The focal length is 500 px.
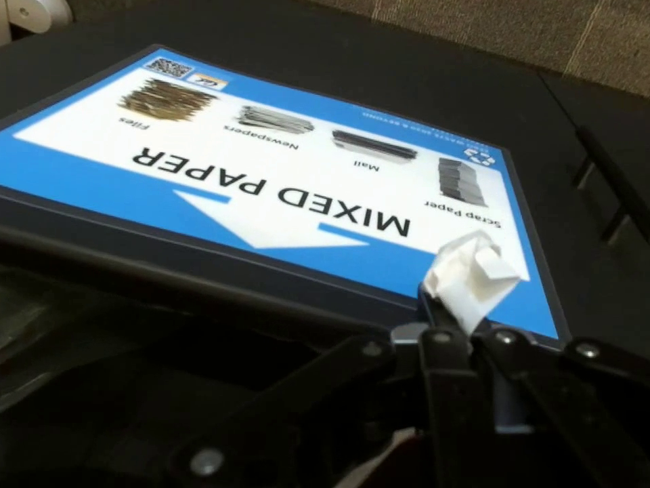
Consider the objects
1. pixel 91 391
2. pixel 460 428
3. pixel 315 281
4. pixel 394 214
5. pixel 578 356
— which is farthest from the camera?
pixel 91 391

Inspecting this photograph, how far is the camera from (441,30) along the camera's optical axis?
0.743 m

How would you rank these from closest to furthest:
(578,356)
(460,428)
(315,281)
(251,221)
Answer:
(460,428), (578,356), (315,281), (251,221)

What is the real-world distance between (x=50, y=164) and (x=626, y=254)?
31.1 cm

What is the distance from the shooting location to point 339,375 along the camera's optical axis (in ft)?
0.357

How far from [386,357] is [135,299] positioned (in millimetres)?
129

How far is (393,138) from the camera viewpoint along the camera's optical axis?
1.125 ft

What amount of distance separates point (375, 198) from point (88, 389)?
299 millimetres

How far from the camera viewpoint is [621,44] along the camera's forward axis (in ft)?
2.333

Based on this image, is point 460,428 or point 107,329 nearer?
point 460,428

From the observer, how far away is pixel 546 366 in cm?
11.3

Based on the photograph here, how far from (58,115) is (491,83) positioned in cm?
44.4

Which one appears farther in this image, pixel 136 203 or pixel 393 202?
pixel 393 202

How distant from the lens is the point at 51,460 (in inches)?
16.18

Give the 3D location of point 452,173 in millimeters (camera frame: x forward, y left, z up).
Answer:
(319, -83, 46)

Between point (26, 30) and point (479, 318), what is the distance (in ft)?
3.073

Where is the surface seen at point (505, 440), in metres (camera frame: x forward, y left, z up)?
(0.088, -0.033, -0.035)

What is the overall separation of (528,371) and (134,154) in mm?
216

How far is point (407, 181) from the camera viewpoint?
0.297m

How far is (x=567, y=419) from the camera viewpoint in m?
0.087

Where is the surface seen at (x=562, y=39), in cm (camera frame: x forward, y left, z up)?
(72.1, -35.5, 30.5)

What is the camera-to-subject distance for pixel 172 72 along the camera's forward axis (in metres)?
0.346

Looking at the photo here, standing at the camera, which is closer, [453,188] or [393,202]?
[393,202]
